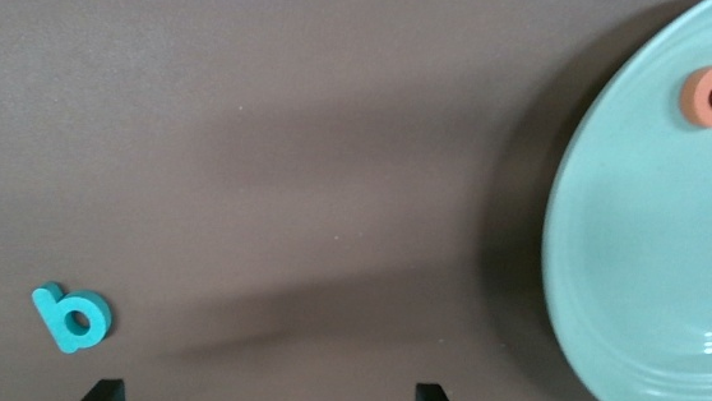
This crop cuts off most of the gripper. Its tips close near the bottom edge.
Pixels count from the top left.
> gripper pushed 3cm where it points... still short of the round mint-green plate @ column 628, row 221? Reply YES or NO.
YES
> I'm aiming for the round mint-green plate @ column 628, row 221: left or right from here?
right
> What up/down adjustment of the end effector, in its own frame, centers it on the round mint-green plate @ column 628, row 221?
5.1cm up
